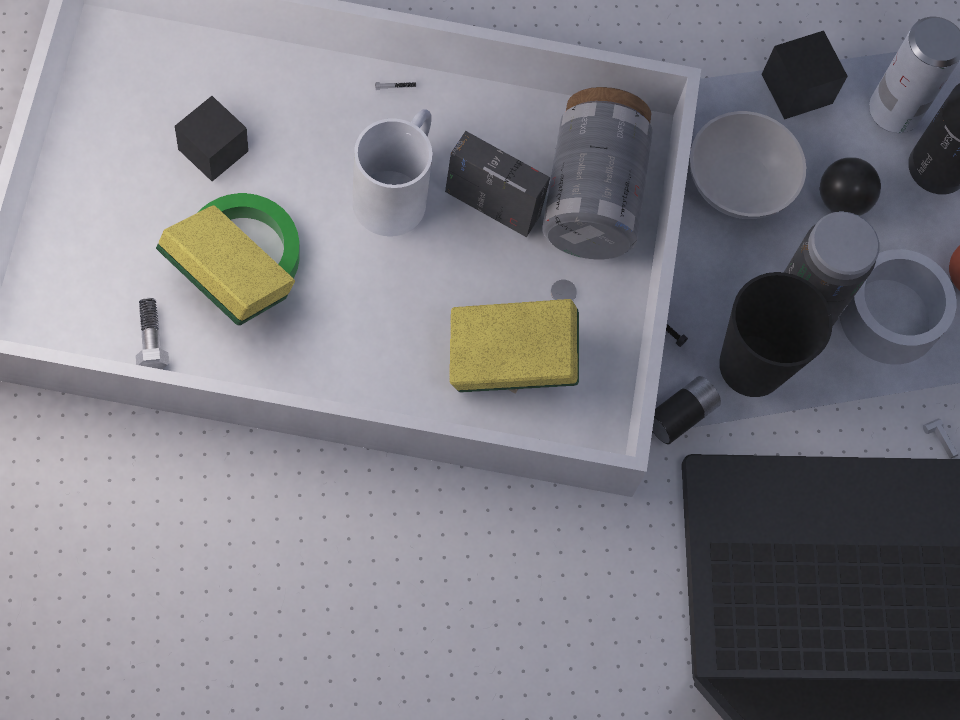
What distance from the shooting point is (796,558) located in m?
1.548

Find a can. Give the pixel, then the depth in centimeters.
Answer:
[916,74], 162.5 centimeters

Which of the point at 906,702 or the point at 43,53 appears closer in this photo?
the point at 906,702

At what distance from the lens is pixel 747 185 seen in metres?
1.687

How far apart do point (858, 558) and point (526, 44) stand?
1.826 feet

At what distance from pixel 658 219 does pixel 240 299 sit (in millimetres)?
411

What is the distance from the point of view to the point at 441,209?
1651mm

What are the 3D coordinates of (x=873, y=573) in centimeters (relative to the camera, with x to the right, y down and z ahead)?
(34.5, 18.7, 154.9)

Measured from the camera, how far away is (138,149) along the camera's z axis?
5.403ft

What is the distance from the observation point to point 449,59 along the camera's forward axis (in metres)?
1.682

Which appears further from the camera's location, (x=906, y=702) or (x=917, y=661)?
(x=917, y=661)

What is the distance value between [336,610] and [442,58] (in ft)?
1.763

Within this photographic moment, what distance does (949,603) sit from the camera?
5.068 feet

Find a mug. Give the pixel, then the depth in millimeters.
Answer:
(392,164), 1644 millimeters

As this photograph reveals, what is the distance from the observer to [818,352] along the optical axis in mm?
1510

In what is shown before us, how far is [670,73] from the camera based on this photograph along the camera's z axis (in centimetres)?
164.2

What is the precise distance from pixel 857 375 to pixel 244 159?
1.980 ft

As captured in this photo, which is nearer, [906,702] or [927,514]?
[906,702]

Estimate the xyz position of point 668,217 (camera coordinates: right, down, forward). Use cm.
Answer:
(16.9, -12.8, 158.8)
